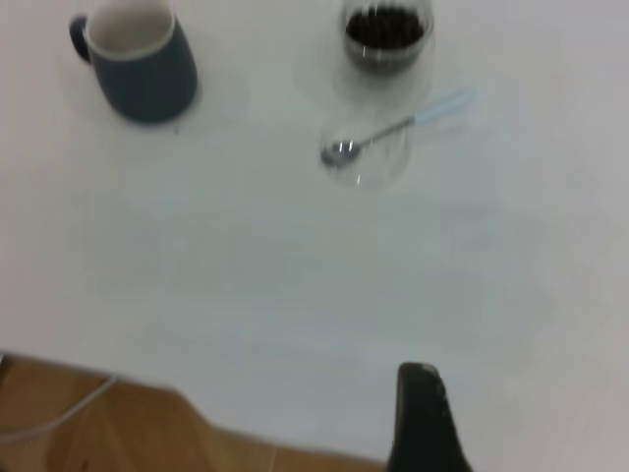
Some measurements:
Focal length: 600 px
How far does pixel [96, 265] lie from the point of view of this shot? 52.8 centimeters
Give the pixel coordinates of the spoon. Don't guess: give "None" if it isn't shown. [398, 129]
Guess how far pixel [414, 343] is from the lens. 48.5 centimeters
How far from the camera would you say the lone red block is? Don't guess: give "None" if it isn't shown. None
